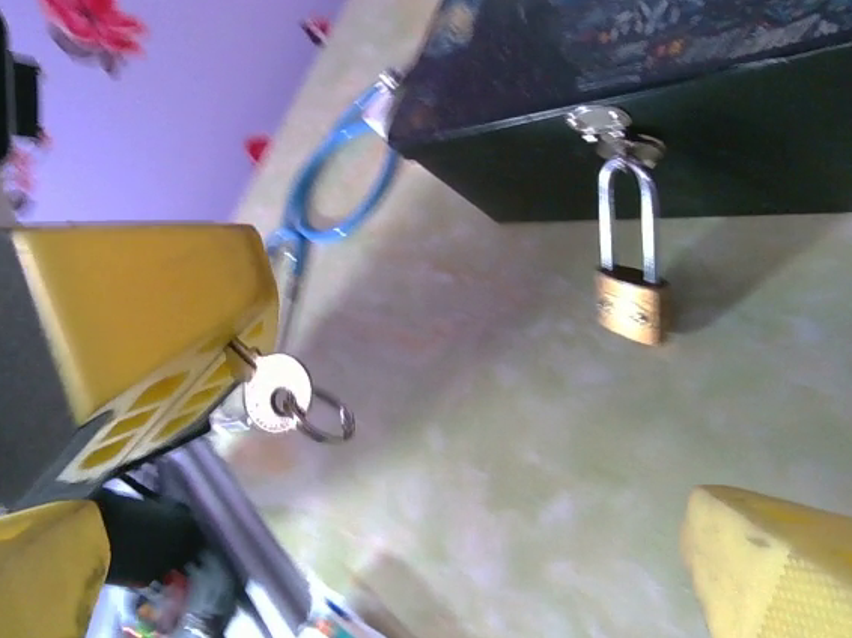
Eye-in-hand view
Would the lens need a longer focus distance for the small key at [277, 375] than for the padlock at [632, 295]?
no
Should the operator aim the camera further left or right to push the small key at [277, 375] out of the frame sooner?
right
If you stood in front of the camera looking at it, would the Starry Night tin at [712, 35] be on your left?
yes
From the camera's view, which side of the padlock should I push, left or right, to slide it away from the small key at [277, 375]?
left
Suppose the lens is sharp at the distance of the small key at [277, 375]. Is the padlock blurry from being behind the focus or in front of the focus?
behind the focus
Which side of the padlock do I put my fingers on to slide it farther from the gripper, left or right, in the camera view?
left
